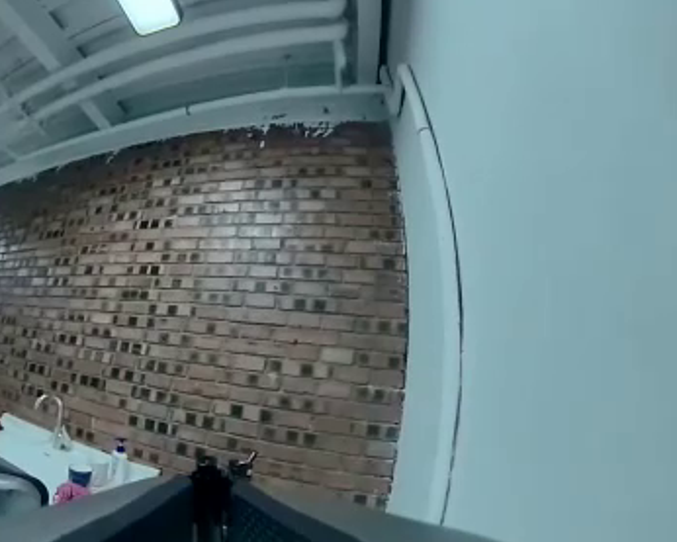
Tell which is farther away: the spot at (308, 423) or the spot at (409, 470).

the spot at (308, 423)

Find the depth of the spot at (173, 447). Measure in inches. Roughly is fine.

33 inches

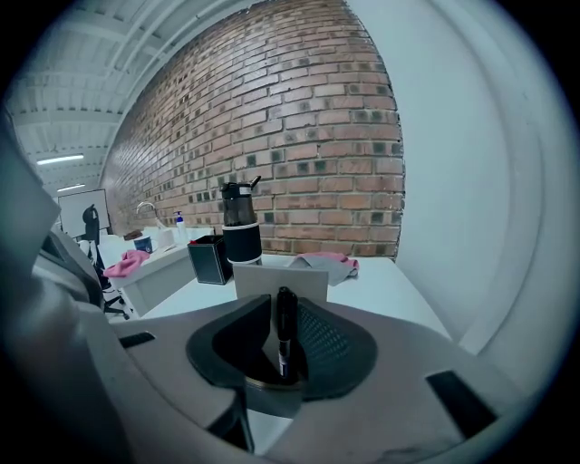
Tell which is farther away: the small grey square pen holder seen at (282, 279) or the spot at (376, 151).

the spot at (376, 151)

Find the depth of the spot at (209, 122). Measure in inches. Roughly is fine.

21 inches

